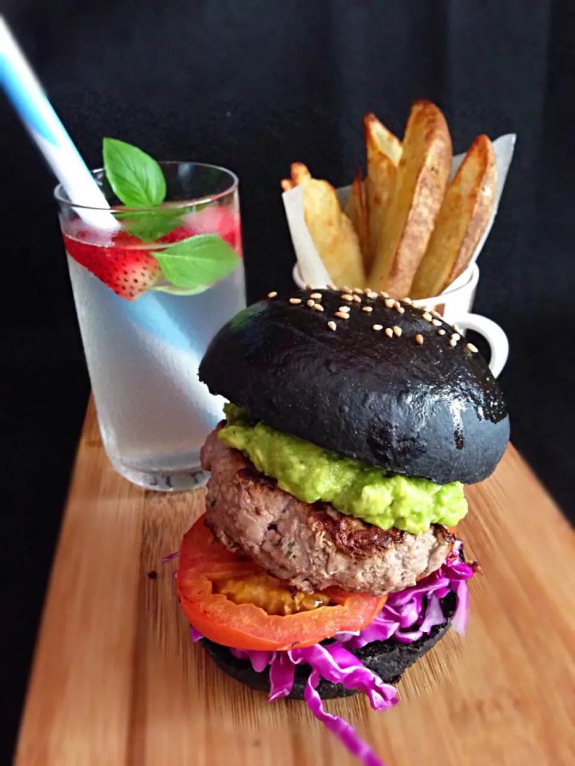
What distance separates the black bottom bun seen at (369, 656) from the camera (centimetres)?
~33.4 cm
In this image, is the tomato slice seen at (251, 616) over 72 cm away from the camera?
No
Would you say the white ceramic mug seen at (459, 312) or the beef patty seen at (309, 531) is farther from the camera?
The white ceramic mug
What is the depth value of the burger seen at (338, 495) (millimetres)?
~316 mm
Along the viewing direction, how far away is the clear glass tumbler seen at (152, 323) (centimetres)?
~41.1 cm
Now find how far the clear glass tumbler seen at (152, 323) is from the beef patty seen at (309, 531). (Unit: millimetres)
~131 mm
